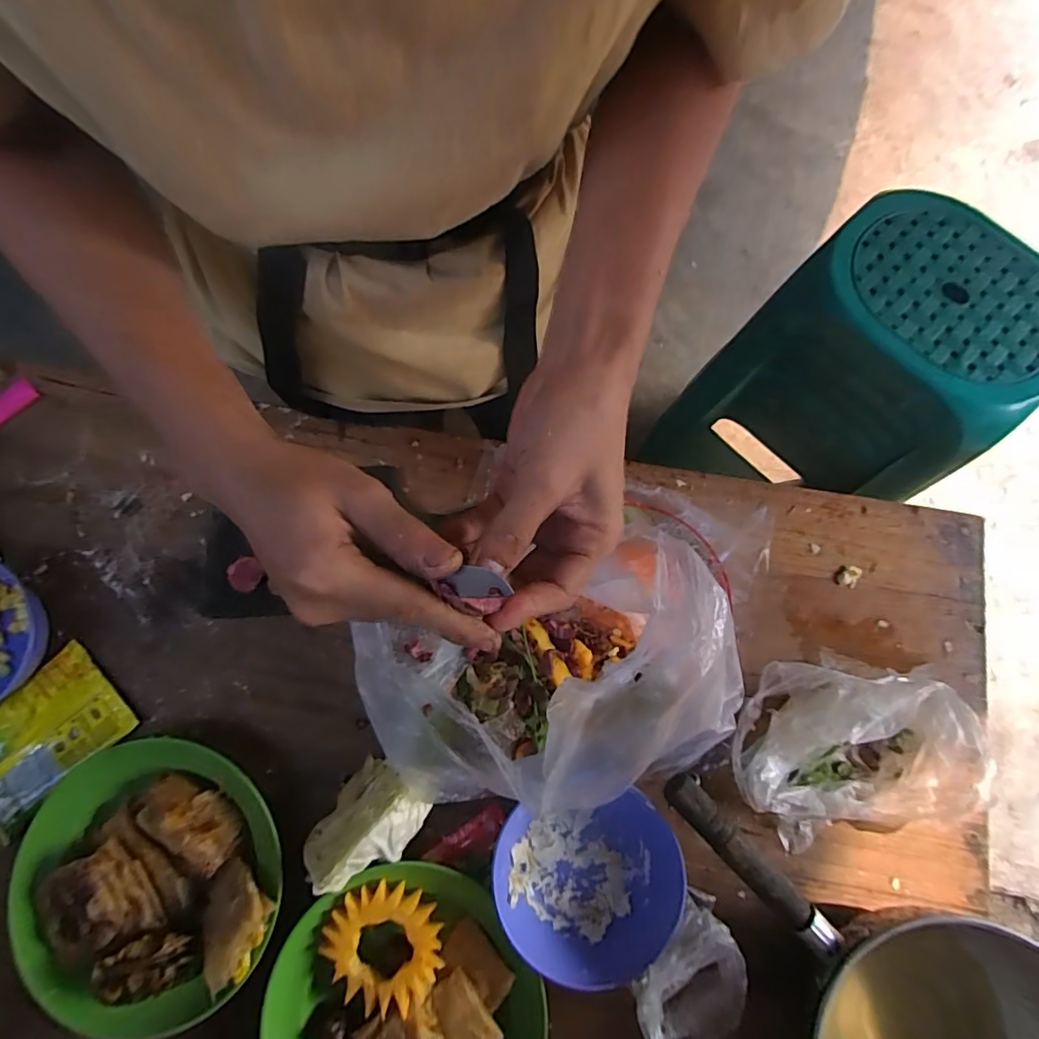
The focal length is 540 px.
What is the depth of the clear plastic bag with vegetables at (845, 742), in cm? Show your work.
Endpoints: (730, 762), (993, 762)
Physical span ≈ 22.2 cm
Span in the image = 993 - 730 = 263 px
Depth = focal length · physical span / span in the image = 540 · 22.2 / 263 = 45.6 cm
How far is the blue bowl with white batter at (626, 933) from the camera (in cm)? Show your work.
Endpoints: (626, 791), (624, 985)
Physical span ≈ 15.7 cm
Span in the image = √((626 - 624)² + (985 - 791)²) = 194 px
Depth = focal length · physical span / span in the image = 540 · 15.7 / 194 = 43.7 cm
